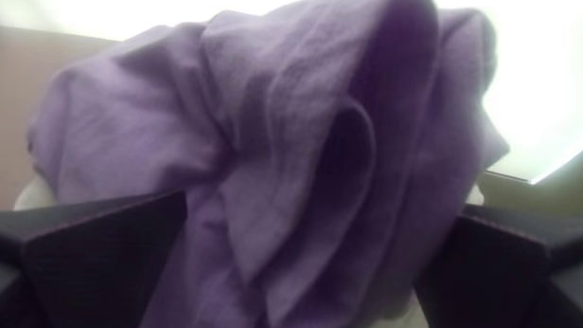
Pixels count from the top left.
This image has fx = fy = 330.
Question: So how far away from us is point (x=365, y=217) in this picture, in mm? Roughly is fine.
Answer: ~82 mm

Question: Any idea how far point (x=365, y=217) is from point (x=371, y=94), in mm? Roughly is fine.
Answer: ~31 mm

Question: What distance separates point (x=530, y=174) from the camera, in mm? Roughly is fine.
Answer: ~543 mm

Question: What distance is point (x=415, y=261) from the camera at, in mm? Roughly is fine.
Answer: ~81 mm

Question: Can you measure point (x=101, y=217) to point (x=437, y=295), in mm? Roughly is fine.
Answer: ~85 mm

